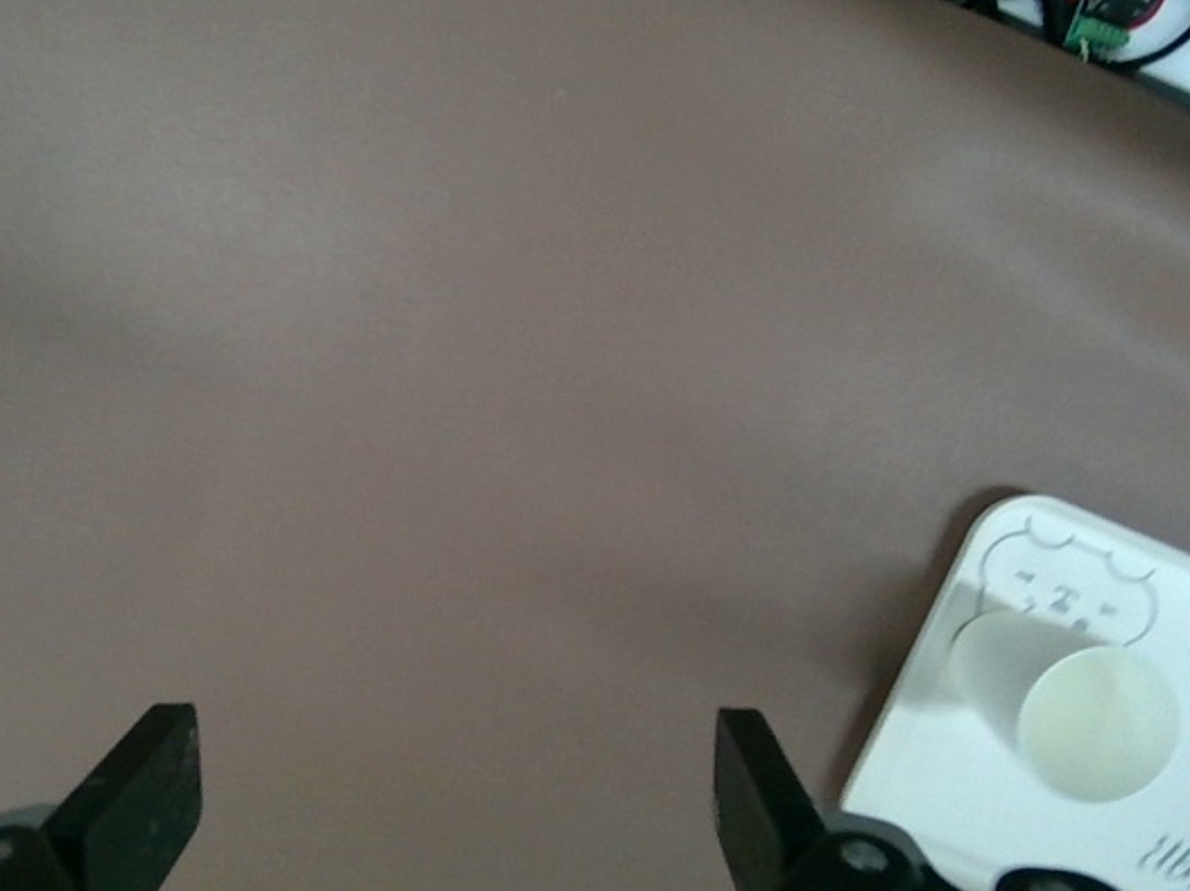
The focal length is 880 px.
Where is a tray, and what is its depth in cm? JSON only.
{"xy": [912, 754], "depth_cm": 47.8}
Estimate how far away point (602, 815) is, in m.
0.487
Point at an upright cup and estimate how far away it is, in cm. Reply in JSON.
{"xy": [1093, 722], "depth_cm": 39.1}
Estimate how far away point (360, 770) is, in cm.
48.3
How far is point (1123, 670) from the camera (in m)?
0.388
